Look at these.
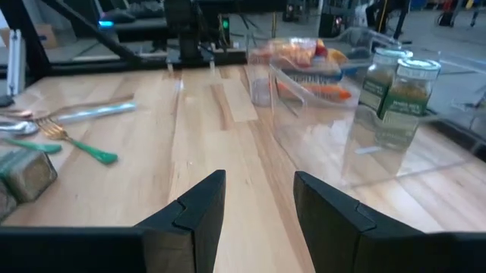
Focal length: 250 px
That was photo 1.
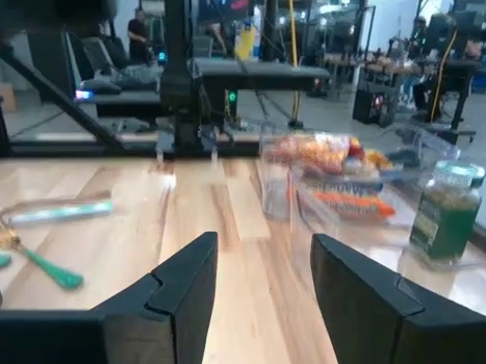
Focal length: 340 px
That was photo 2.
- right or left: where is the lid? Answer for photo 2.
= right
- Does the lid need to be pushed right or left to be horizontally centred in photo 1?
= left
